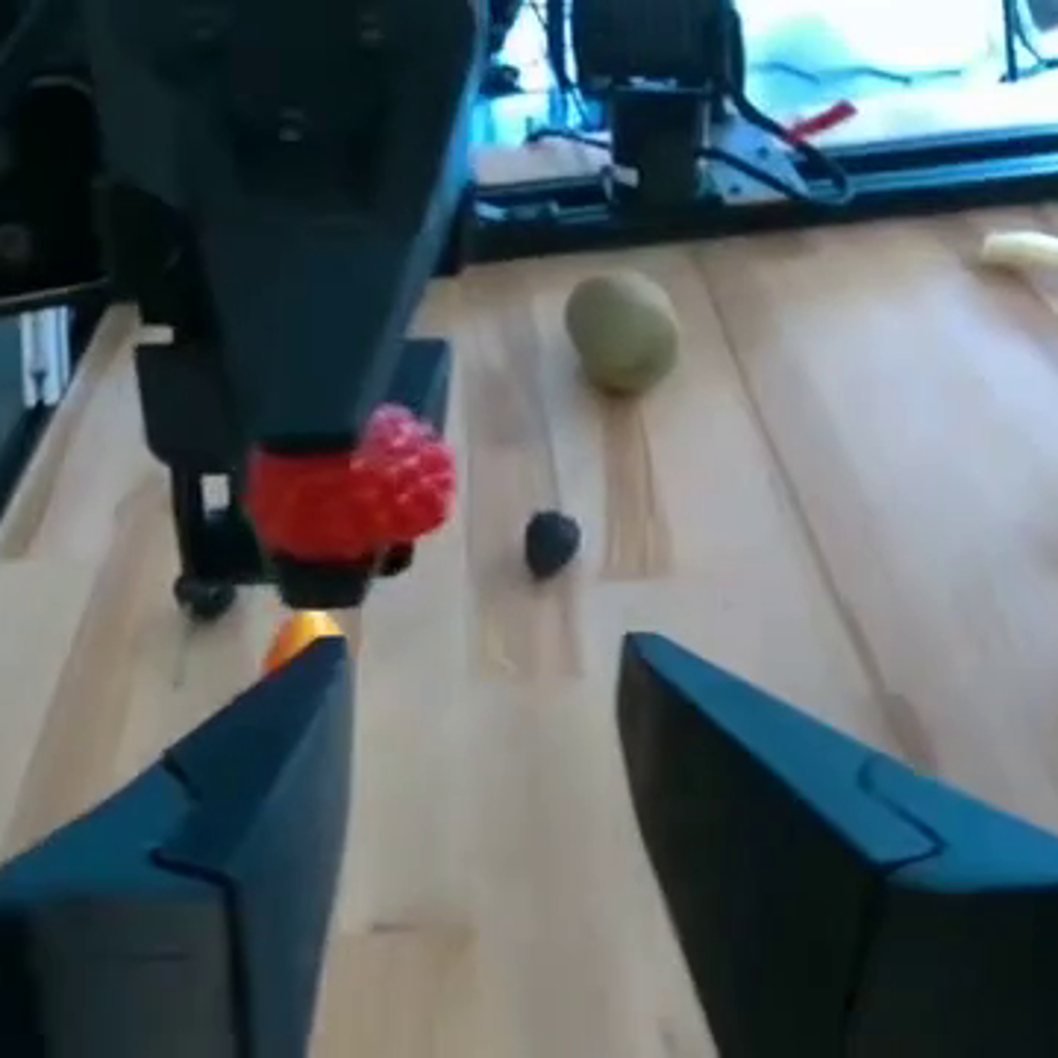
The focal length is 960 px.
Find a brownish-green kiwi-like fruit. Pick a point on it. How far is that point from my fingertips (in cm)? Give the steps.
Where the fingertips would meet: pixel (506, 687), depth ≈ 10.9 cm
Brownish-green kiwi-like fruit: pixel (618, 310), depth ≈ 46.6 cm
Ahead = object depth - fingertip depth = 46.6 - 10.9 = 35.7 cm
Right of the fingertips ≈ 8.9 cm
Down from the fingertips ≈ -12.2 cm
Total distance = sqrt(ahead^2 + right^2 + down^2) = sqrt(35.7^2 + 8.9^2 + (-12.2)^2) = 38.8 cm
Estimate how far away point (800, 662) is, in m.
0.350
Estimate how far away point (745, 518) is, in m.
0.407
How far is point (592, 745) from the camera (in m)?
0.336
